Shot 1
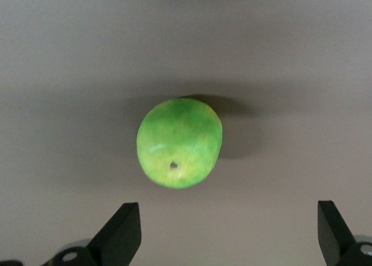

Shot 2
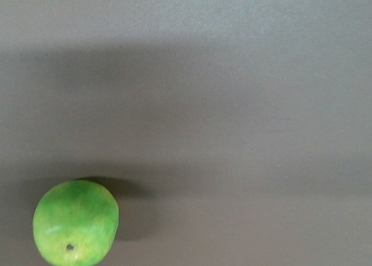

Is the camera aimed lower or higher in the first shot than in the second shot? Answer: Lower
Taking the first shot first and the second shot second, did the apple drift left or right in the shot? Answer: Left
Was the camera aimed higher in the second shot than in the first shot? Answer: Yes
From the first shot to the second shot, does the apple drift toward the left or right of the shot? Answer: Left
